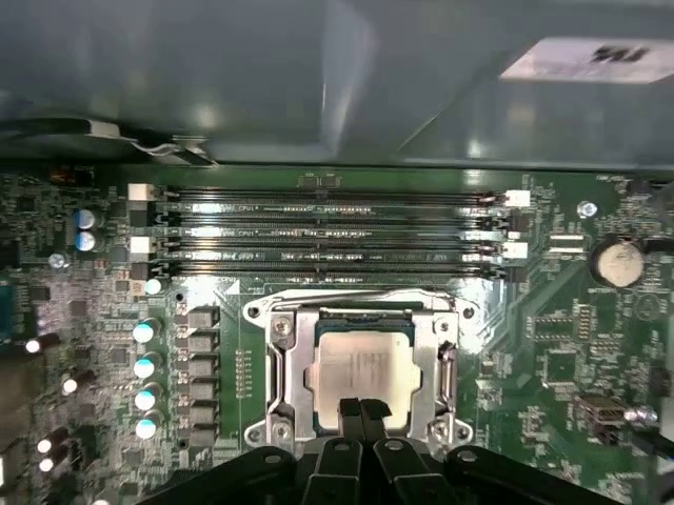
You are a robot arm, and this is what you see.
The range from the camera to the chip located at (x=358, y=363) is 18 cm.
Along the camera's viewing axis, the surface at (x=469, y=43) is 7 cm out.
Measured from the camera, the surface at (x=660, y=102) is 9 cm away.
The depth of the surface at (x=325, y=325) is 18 cm.
The surface at (x=397, y=133) sits 13 cm from the camera.
Looking through the camera, the surface at (x=459, y=452) is about 11 cm away.
